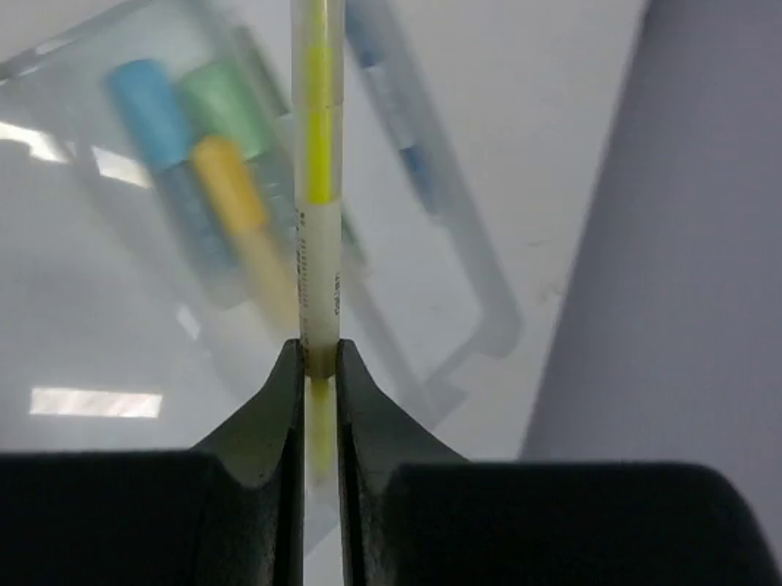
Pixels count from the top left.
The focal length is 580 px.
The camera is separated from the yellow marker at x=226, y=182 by 0.255 m.
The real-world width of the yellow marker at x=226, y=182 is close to 0.018 m.
